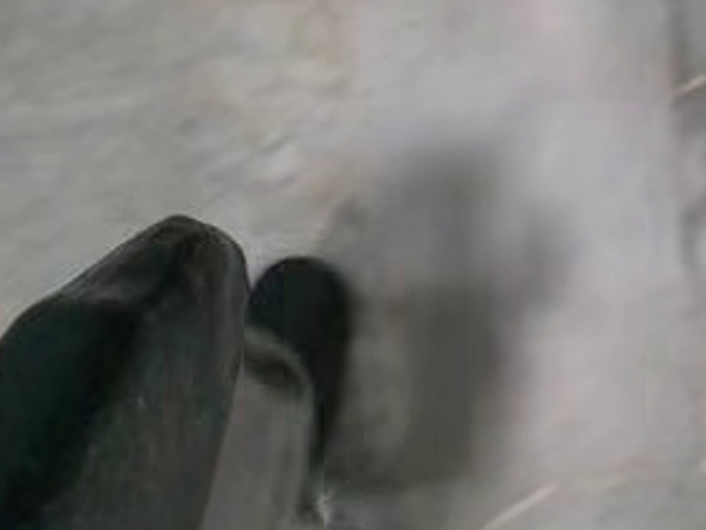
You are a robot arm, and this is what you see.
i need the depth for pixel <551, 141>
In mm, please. 643 mm
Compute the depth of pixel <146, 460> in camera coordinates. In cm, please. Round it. 8 cm
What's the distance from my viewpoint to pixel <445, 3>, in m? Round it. 0.65 m
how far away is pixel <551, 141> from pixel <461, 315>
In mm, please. 125 mm
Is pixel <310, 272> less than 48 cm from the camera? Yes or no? no
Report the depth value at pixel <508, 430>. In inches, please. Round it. 25 in
